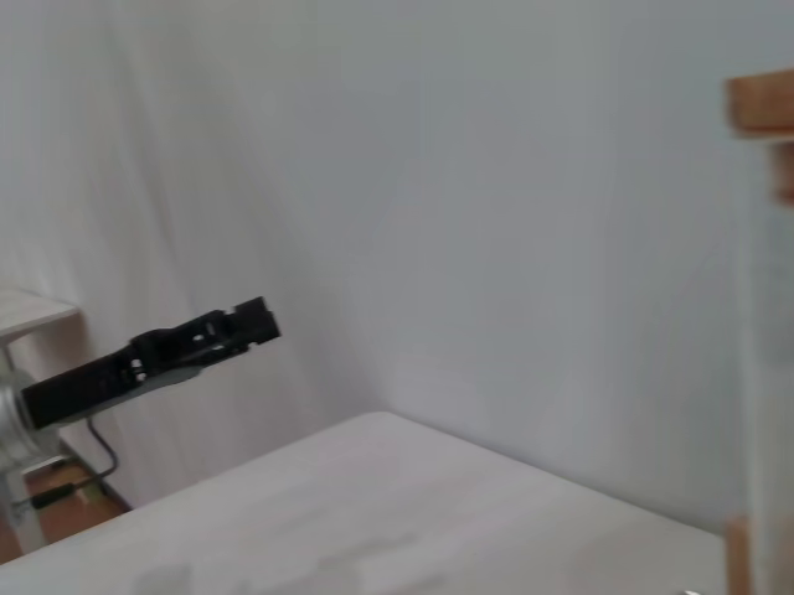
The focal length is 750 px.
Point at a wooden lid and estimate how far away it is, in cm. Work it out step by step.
Pixel: (762, 98)
Edges: (760, 74), (760, 136)
Size in the image = 136 - 74 = 62 px
Real size ~ 1.5 cm
Distance from the camera = focal length * real size / size in the image = 750 * 1.5 / 62 = 18.1 cm
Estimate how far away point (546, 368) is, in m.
0.682
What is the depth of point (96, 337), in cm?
175.5
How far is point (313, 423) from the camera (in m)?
1.063
